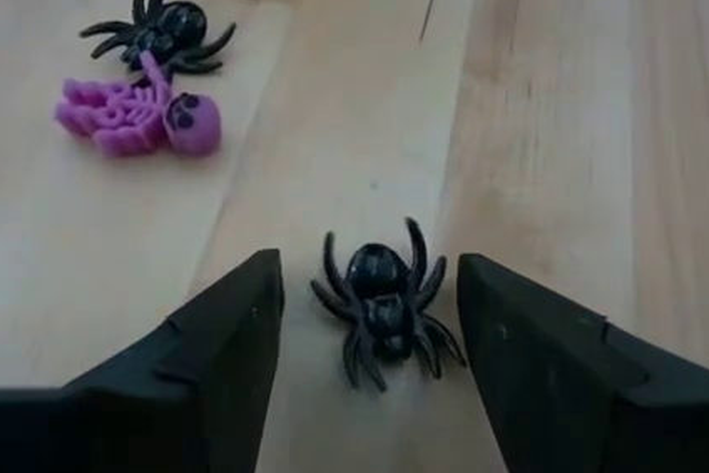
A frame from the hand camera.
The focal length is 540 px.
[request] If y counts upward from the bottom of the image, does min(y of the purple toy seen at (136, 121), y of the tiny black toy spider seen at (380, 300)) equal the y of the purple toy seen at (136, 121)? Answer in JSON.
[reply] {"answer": "no"}
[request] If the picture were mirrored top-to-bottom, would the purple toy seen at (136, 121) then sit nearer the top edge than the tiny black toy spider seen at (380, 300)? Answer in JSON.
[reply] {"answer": "no"}
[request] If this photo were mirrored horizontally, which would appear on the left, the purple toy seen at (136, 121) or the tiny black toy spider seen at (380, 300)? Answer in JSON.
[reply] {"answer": "the tiny black toy spider"}
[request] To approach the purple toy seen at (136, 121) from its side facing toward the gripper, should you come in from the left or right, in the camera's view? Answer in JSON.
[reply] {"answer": "right"}
